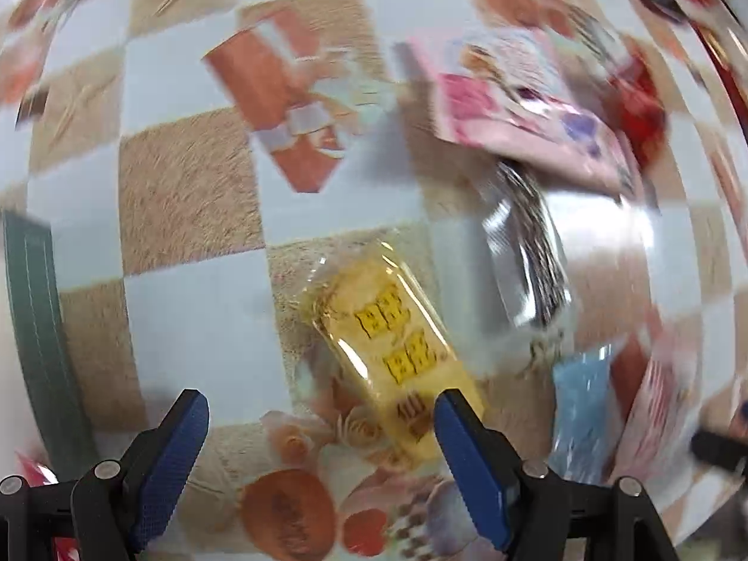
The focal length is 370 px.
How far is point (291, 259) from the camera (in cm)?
12.8
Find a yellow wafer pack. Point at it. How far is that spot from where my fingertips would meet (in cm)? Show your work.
Where the fingertips would meet: pixel (321, 396), depth ≈ 13.1 cm
Yellow wafer pack: pixel (389, 347), depth ≈ 11.3 cm
Ahead = object depth - fingertip depth = 11.3 - 13.1 = -1.8 cm
Right of the fingertips ≈ 2.1 cm
Down from the fingertips ≈ -2.0 cm
Total distance = √(ahead² + right² + down²) = √((-1.8)² + 2.1² + (-2.0)²) = 3.4 cm
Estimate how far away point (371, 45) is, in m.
0.128
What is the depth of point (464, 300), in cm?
12.6
